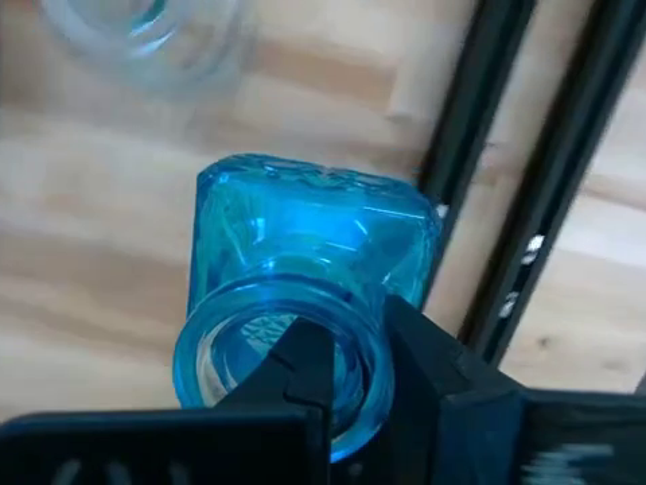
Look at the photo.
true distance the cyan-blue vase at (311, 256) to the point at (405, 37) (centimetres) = 15.1
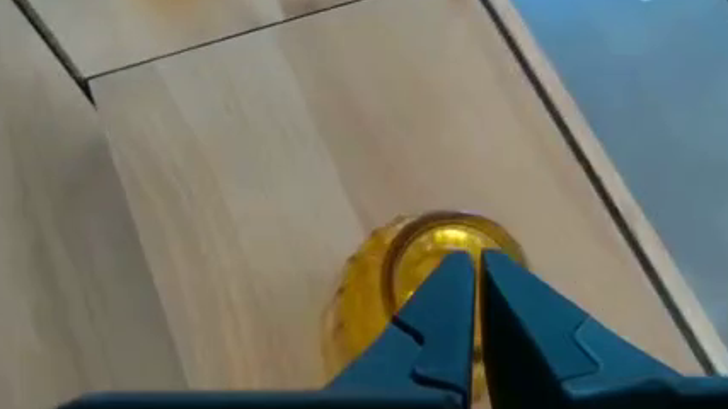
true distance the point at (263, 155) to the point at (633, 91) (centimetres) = 127.7
